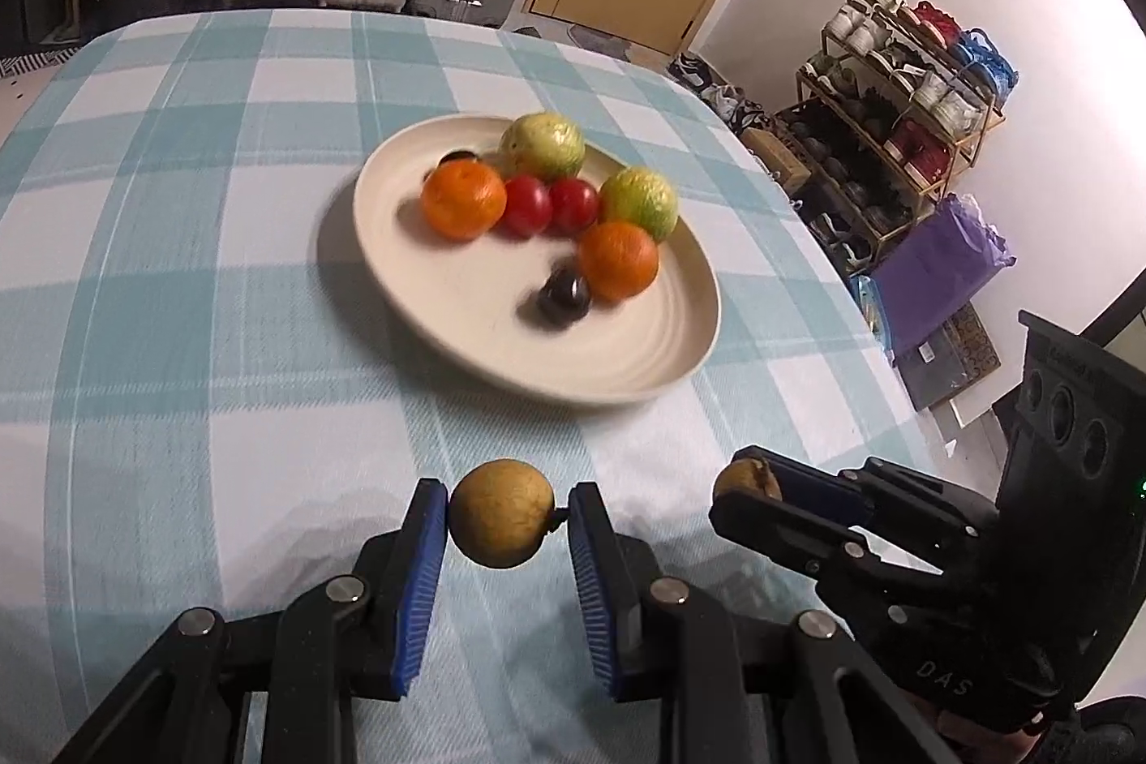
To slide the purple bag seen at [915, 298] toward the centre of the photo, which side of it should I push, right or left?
Right
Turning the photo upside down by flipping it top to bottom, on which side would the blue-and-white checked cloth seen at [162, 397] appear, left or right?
Left
